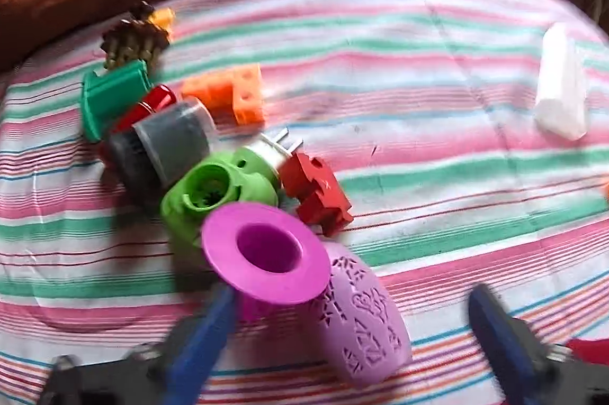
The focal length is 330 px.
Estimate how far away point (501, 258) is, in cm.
18.3
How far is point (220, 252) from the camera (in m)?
0.112
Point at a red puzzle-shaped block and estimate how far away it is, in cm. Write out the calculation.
Pixel: (307, 179)
Opposite edges: (293, 154), (336, 231)
Apparent span = √((336 - 293)² + (231 - 154)²) = 88 px
Actual span ≈ 4.7 cm
Distance from the camera = focal length · actual span / apparent span = 330 · 4.7 / 88 = 17.6 cm
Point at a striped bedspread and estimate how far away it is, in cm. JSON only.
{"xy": [402, 67], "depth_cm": 25.7}
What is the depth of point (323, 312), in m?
0.132
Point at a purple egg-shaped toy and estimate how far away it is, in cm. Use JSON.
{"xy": [358, 327], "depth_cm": 12.9}
